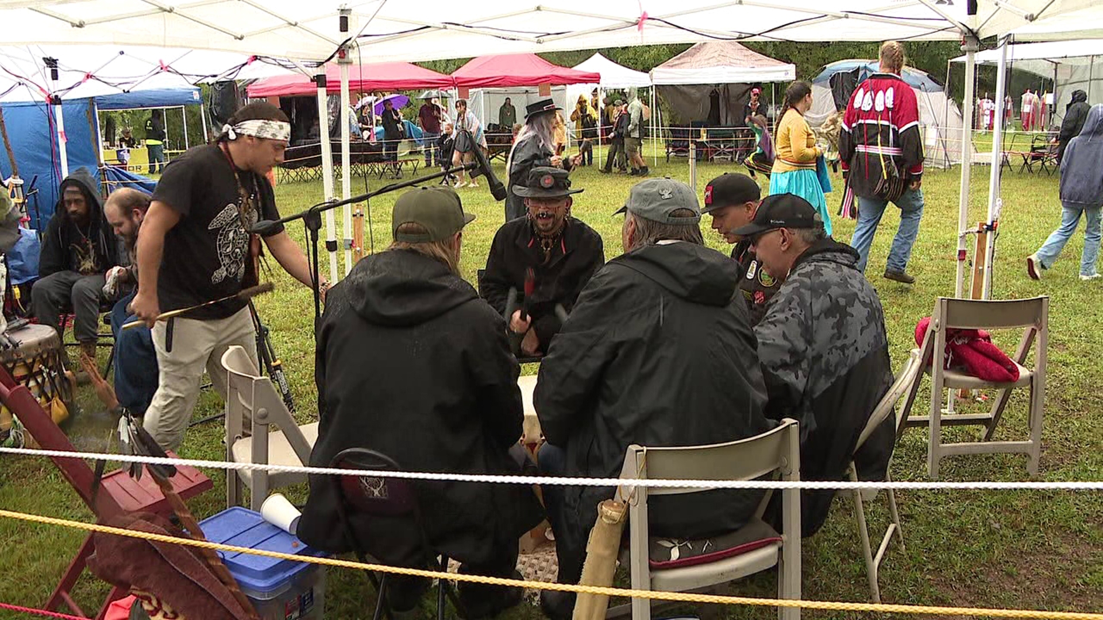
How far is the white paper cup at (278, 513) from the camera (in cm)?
265.8
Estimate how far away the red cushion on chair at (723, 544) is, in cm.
239.6
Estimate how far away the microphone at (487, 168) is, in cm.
344.5
